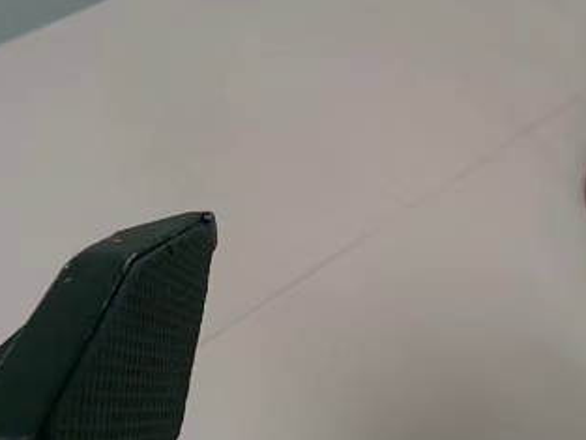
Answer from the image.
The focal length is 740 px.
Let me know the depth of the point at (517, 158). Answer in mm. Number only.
394
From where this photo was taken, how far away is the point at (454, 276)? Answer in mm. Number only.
349
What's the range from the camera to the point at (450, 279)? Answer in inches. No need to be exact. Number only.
14
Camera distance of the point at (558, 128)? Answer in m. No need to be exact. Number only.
0.40
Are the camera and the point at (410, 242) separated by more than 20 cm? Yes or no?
yes
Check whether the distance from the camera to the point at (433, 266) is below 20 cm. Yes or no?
no
